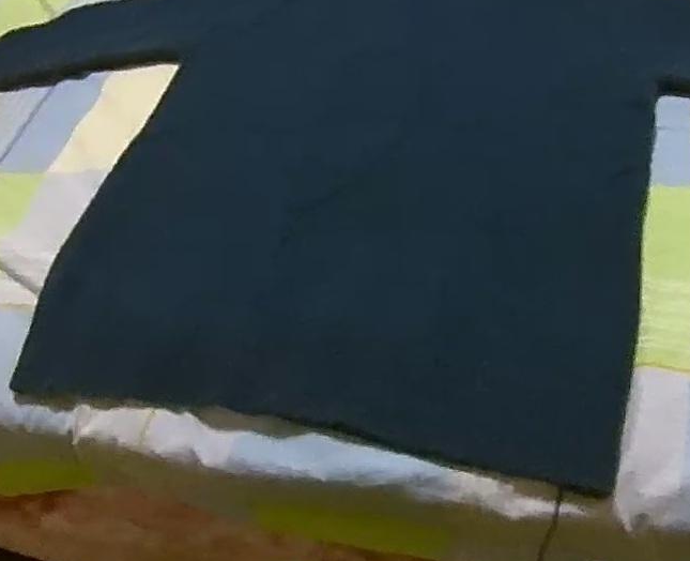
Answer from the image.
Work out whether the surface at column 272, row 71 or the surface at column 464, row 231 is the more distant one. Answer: surface at column 272, row 71
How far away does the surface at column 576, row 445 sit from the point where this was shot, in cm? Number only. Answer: 46.0
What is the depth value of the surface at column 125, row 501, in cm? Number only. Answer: 63.0
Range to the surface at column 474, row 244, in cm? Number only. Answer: 57.0
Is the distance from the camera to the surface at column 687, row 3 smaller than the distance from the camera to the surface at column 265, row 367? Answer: no
